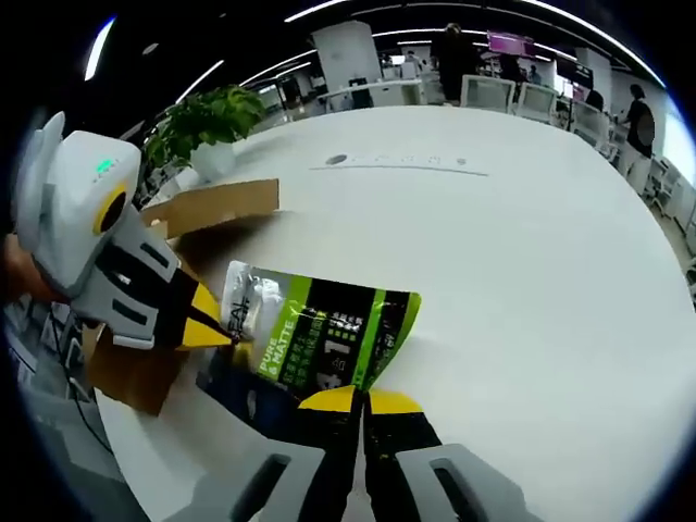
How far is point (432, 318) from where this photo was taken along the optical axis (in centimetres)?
15.1

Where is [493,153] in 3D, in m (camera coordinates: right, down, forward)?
(0.229, -0.212, 0.300)

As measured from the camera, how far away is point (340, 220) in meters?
0.245

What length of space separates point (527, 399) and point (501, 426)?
0.079ft

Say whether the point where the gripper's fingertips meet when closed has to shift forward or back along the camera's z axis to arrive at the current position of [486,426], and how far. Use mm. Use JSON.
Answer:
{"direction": "back", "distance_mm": 31}

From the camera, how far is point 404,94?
2.161 metres

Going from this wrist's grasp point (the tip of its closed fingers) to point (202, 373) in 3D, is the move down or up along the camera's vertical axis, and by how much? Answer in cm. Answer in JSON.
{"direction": "down", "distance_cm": 2.7}

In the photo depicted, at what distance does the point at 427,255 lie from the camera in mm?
188

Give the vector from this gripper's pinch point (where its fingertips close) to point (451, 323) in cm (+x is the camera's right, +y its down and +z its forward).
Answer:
(5.2, -2.5, 1.7)

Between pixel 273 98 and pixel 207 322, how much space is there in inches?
250.89

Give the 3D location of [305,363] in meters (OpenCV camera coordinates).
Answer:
(-0.033, 0.053, 0.134)

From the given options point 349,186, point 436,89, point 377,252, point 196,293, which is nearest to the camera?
point 196,293

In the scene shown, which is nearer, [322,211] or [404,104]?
[322,211]

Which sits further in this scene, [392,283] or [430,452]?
[392,283]

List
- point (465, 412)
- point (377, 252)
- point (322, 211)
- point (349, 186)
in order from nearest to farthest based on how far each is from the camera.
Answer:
point (465, 412), point (377, 252), point (322, 211), point (349, 186)

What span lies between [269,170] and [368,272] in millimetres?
391

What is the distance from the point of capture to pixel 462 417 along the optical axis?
0.105 metres

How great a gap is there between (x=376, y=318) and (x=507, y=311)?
96mm

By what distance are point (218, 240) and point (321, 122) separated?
0.668 metres

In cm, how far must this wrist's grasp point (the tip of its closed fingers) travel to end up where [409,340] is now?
3.1

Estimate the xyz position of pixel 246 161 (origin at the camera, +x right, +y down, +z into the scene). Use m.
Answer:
(-0.337, -0.354, 0.569)

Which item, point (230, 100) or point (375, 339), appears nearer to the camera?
point (375, 339)

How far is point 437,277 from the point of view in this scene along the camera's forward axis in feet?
0.559

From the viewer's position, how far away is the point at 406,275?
0.179m

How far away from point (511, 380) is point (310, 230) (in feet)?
0.761

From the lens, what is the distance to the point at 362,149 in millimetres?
385

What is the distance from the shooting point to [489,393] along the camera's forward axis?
0.358 feet
